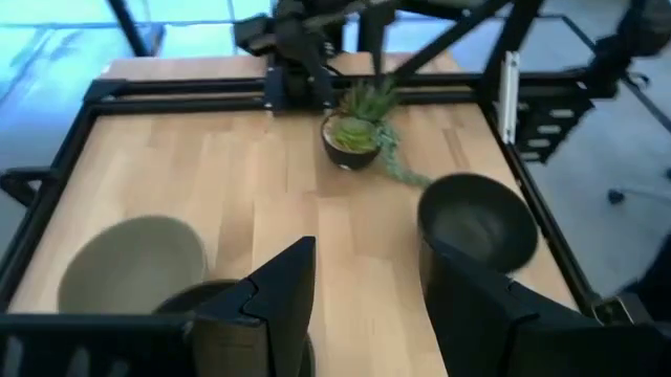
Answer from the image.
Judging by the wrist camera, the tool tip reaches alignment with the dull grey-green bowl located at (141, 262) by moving down.
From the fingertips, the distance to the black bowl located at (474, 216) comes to 421 mm.
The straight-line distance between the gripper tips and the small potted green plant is 410 mm.
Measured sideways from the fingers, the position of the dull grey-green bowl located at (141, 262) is 261 mm to the left.
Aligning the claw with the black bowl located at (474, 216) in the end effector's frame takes 184 mm to the right and 144 mm down.
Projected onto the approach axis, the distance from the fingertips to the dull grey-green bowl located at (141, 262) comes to 272 mm.
